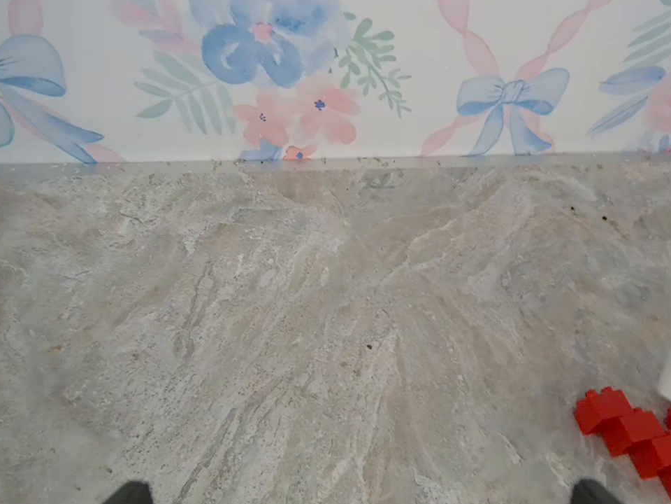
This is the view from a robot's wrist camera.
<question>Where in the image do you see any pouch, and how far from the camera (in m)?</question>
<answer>I can't spot any pouch.</answer>
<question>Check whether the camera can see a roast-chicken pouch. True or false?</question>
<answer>false</answer>
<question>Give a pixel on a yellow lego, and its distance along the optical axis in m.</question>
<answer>This photo doesn't show any yellow lego.</answer>
